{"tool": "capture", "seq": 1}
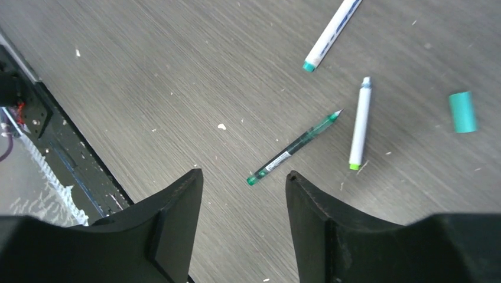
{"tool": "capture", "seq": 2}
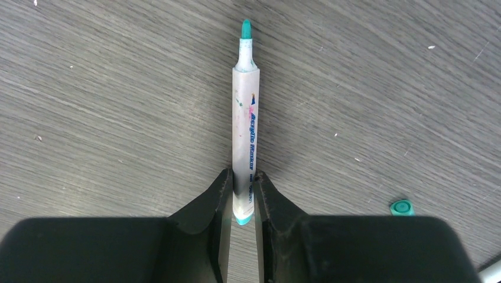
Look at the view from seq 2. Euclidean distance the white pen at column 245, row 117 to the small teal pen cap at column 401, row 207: 0.12 m
